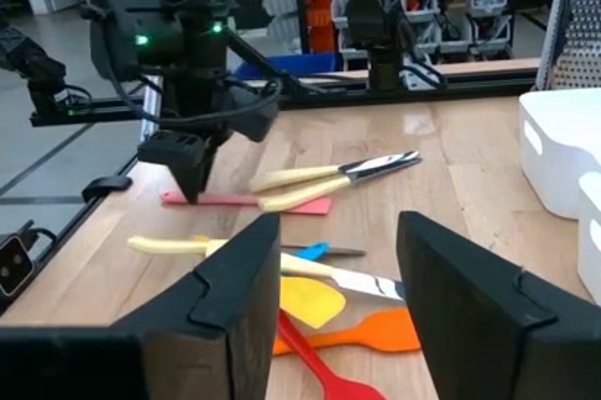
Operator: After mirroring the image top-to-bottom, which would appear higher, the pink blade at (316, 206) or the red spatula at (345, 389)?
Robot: the red spatula
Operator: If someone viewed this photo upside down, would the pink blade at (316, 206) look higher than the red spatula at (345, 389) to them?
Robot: no
